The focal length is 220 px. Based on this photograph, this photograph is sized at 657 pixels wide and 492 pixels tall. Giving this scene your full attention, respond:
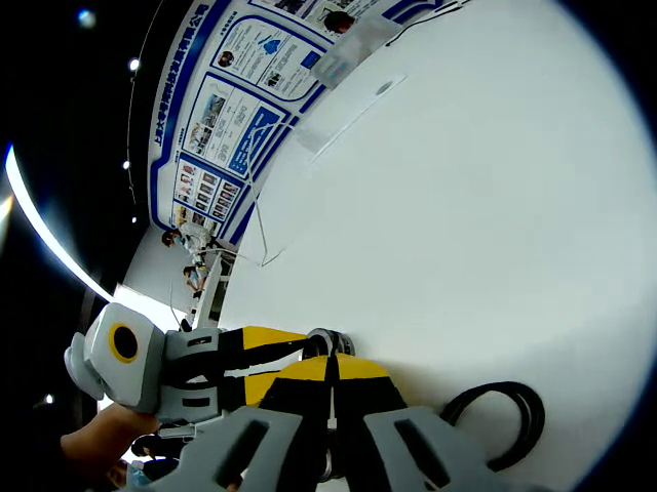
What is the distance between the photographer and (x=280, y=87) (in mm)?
1576

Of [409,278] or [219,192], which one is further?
[219,192]

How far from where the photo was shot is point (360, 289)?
15.6 centimetres

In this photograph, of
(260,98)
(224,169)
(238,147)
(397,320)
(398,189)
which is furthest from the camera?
(224,169)

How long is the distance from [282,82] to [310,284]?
2.147 metres

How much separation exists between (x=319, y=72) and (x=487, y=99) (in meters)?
0.904

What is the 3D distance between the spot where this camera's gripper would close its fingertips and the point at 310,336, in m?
0.028

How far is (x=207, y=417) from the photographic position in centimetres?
9.0

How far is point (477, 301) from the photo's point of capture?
8.4 centimetres

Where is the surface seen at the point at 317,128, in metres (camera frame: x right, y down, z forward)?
(-0.043, -0.362, 0.550)

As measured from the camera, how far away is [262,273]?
0.382 m

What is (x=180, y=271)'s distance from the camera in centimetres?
346.8

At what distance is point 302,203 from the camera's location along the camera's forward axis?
350 millimetres

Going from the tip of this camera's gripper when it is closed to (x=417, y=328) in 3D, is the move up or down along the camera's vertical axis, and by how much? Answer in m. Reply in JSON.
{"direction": "up", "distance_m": 0.021}

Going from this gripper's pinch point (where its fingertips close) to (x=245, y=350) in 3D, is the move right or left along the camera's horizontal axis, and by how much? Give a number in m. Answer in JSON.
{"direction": "left", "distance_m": 0.064}

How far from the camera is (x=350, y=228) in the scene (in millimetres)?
201

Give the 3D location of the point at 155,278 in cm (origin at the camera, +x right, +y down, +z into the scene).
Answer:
(-342.2, 47.3, 314.0)

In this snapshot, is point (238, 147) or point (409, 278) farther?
point (238, 147)

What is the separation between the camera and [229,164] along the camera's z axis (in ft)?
7.786

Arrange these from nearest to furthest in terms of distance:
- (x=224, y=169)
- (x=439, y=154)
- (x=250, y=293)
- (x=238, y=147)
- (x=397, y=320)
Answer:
(x=397, y=320) → (x=439, y=154) → (x=250, y=293) → (x=238, y=147) → (x=224, y=169)

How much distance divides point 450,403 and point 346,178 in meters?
0.244

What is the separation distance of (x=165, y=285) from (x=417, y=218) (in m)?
4.548

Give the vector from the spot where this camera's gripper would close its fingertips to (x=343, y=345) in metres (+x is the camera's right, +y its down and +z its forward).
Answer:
(0.003, -0.002, 0.006)

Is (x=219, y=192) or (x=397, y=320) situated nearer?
(x=397, y=320)

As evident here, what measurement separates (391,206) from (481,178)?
0.250 ft

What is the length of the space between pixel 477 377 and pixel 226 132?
106.39 inches

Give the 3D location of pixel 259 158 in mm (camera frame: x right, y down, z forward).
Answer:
(-879, -1145, 2313)
